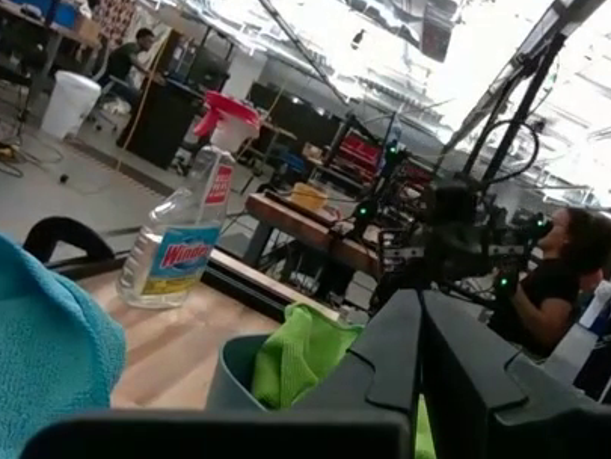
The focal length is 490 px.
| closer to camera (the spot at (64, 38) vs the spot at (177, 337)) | The spot at (177, 337) |
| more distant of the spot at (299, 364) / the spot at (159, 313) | The spot at (159, 313) |
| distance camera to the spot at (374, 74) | 5.43 m |
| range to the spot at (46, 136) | 5.04 m |
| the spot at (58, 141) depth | 5.06 m |
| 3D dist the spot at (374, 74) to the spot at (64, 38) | 3.13 m |
